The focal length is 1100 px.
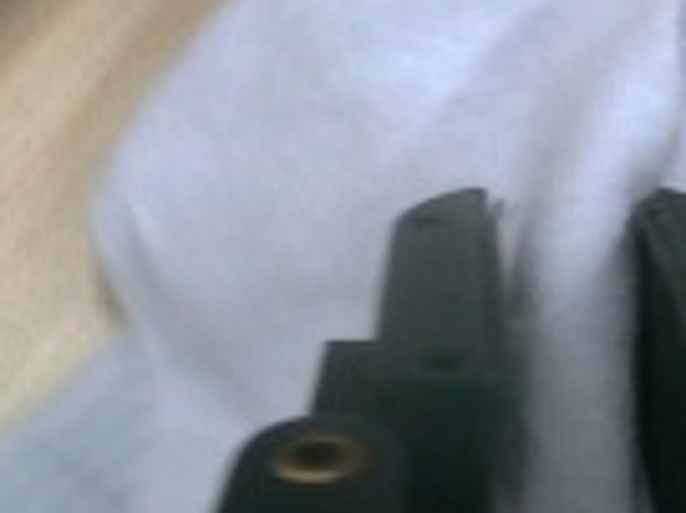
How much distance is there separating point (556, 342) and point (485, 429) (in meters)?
0.032

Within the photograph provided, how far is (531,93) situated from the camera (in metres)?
0.123

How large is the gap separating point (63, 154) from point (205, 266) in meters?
0.048

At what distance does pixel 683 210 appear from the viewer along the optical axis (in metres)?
0.101

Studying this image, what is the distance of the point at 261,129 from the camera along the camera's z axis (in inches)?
4.87

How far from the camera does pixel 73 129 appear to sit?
6.36 inches

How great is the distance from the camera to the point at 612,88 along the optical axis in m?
0.123

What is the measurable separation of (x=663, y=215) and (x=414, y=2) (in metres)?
0.045

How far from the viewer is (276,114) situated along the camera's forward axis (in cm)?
12.4

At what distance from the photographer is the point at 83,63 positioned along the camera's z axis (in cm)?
16.6

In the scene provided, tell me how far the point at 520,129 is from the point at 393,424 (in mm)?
55

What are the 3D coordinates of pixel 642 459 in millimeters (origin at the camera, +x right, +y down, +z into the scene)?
(27, 18, 98)

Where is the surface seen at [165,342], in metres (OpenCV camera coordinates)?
(-0.019, 0.009, 0.124)

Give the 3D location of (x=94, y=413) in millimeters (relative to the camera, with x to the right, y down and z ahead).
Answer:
(-27, 18, 127)

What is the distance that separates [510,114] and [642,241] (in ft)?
0.089

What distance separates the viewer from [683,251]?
9.2 cm

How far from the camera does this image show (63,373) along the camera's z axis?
5.78 inches

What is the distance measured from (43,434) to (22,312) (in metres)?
0.022
